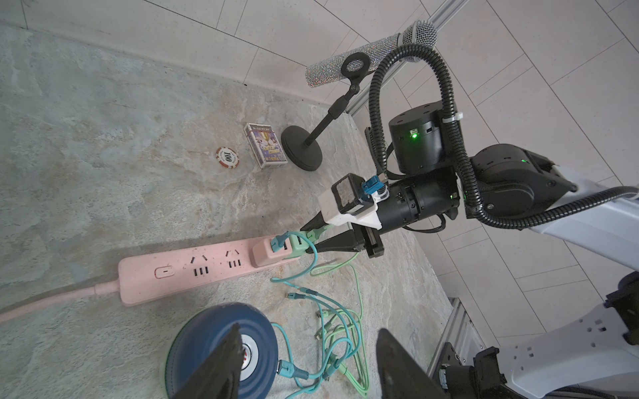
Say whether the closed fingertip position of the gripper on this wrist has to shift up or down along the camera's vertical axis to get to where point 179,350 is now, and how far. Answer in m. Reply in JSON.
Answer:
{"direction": "down", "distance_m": 0.050}

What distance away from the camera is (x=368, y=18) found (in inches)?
21.30

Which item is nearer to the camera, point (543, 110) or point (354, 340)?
point (354, 340)

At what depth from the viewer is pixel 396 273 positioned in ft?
1.86

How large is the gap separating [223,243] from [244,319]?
0.13m

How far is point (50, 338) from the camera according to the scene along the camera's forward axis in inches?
7.45

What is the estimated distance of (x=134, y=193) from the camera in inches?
10.84

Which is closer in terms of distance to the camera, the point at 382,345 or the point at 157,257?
the point at 382,345

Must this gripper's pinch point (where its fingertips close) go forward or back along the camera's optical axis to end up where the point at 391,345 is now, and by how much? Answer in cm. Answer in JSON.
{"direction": "back", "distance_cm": 1.7}

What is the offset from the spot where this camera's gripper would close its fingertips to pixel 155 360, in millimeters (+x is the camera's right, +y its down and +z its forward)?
(-156, 93, 130)

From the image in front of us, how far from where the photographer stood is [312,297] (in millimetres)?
371

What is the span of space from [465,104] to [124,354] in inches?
34.20

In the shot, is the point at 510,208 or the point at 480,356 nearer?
the point at 510,208

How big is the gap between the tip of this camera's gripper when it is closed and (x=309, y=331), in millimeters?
281

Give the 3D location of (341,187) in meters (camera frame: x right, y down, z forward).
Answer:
(0.034, -0.022, 0.244)

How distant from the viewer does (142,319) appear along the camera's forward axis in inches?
9.12

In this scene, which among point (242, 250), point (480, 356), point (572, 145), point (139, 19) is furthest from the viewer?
point (572, 145)

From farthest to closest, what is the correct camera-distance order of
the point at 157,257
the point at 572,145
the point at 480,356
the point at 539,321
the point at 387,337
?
the point at 539,321 > the point at 572,145 > the point at 480,356 > the point at 157,257 > the point at 387,337

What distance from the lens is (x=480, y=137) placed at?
636 millimetres

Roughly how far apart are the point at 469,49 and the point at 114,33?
81.3cm

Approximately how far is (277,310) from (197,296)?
0.367 feet

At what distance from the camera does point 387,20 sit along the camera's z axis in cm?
57.1

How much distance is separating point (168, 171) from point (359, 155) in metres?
0.55

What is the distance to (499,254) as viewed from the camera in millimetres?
659

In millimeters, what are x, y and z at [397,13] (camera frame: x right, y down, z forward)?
(223, -470, 570)

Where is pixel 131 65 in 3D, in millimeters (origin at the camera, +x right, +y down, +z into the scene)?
(-275, -210, 345)

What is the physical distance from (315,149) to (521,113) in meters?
0.55
